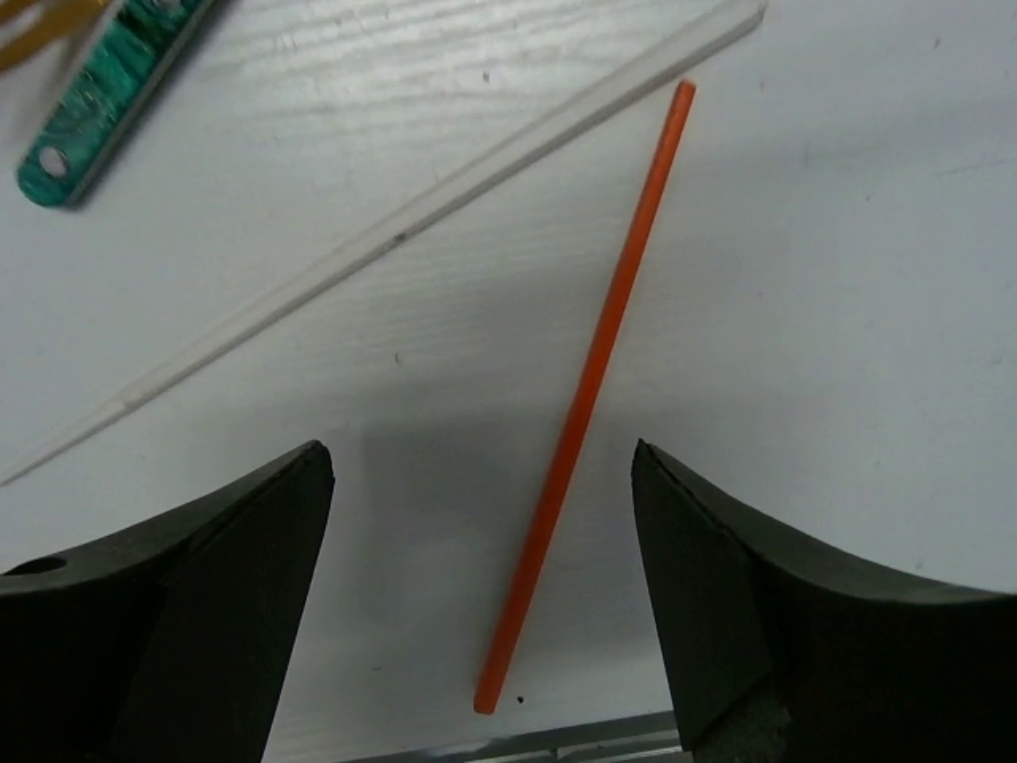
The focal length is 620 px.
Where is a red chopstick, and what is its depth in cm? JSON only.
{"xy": [587, 390], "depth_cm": 16.8}
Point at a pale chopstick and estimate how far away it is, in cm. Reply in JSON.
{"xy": [399, 237], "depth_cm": 15.3}
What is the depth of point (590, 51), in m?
0.143
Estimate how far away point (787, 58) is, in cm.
14.4
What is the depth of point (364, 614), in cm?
19.1
